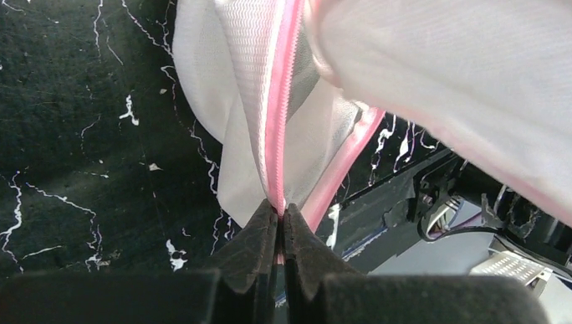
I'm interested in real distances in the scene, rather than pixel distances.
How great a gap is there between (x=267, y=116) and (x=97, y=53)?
3.80 inches

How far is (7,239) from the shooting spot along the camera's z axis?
168 mm

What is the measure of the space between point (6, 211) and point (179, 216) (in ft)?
0.29

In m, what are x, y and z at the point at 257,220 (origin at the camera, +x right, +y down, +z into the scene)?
(-0.009, 0.019, 0.117)

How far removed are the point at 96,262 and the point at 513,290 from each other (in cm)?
21.6

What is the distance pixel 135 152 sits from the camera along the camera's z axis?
19.1 centimetres

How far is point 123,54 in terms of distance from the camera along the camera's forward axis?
0.17 m

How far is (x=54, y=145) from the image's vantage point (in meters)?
0.17

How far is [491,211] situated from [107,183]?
411 millimetres

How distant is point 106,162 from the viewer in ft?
0.60

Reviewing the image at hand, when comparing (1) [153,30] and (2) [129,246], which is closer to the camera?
(1) [153,30]

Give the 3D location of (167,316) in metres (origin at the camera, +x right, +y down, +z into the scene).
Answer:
(-0.010, 0.013, 0.031)

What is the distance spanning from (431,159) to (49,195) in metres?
0.37

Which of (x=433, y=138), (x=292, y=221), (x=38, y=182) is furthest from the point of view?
(x=433, y=138)

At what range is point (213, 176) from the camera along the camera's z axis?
23.0 centimetres

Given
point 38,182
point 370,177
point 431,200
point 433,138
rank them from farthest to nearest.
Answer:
point 431,200 > point 433,138 > point 370,177 > point 38,182

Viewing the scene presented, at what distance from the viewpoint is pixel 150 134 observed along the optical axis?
19.3cm

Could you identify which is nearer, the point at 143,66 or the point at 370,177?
the point at 143,66

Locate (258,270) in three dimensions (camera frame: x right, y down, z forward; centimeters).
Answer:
(-0.6, 2.3, 7.8)

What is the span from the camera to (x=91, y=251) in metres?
0.20

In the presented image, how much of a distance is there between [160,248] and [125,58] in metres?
0.12

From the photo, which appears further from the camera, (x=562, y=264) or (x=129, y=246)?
(x=562, y=264)

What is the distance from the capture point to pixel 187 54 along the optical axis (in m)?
0.18
